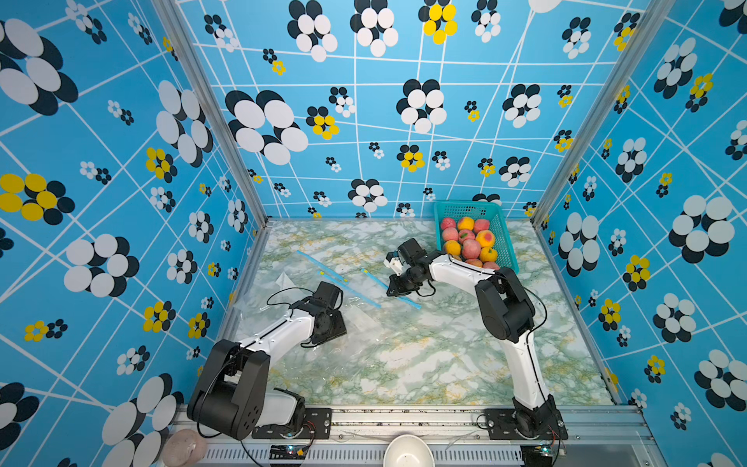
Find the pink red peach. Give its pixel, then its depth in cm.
(471, 248), 104.8 cm
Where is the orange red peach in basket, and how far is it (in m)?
(485, 238), 1.081 m
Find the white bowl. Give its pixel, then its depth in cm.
(406, 450), 69.1 cm
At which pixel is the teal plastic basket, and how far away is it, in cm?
(505, 245), 102.2 cm
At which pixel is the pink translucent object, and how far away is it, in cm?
(183, 447), 71.3 cm
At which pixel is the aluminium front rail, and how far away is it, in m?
(361, 436), 0.737 m
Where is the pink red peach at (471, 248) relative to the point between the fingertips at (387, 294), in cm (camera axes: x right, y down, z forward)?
30.9, -15.6, 6.2
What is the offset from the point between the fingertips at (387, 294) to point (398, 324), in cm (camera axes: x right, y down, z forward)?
3.5, 9.0, -5.7
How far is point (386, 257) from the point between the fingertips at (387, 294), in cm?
12.8
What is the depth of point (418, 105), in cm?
91.0
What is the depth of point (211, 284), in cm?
91.4
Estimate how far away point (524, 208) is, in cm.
122.7
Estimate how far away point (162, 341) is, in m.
0.721
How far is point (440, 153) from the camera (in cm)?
103.6
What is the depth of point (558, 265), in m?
1.121
